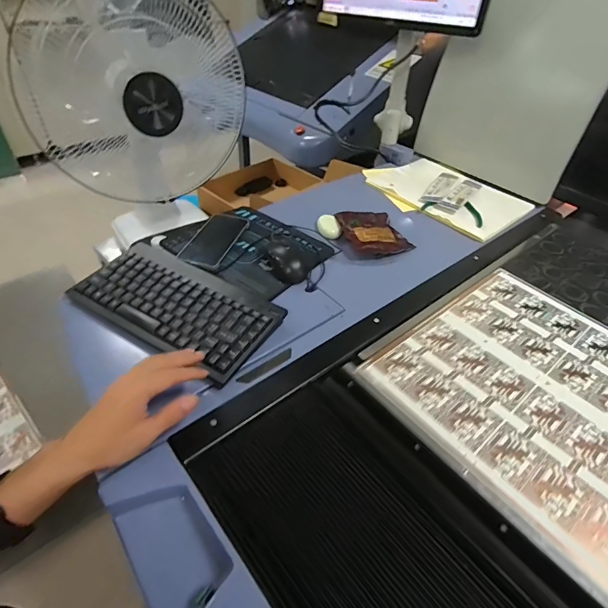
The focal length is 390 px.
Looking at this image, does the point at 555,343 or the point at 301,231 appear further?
the point at 301,231

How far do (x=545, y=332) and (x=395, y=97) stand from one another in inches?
29.29

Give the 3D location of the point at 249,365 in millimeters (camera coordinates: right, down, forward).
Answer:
(-71, 80, 508)

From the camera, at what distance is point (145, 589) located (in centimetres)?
36.1

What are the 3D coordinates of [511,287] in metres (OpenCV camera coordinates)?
(0.359, -0.028, 0.673)

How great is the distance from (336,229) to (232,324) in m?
0.373

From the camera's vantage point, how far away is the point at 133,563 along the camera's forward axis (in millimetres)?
370

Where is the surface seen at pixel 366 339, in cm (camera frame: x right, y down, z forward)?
(9.0, 5.1, 56.1)

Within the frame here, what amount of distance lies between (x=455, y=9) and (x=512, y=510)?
929 millimetres

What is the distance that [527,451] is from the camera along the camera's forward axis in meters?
0.447

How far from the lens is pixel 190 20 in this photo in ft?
2.947

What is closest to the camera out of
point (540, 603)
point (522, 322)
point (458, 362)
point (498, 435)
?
point (540, 603)

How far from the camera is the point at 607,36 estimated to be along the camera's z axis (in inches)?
45.89

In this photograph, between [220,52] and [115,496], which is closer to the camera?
[115,496]

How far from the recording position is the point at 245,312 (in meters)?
0.545

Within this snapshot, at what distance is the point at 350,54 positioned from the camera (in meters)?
2.202

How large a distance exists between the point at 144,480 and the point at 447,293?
0.518 metres

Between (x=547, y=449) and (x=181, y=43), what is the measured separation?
1083 millimetres

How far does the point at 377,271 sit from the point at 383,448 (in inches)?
13.31

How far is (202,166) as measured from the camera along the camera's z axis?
1066 mm

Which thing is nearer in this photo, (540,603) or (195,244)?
(540,603)

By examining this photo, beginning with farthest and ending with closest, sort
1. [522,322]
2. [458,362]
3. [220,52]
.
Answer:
[220,52] > [522,322] > [458,362]

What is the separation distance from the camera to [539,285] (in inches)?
26.86
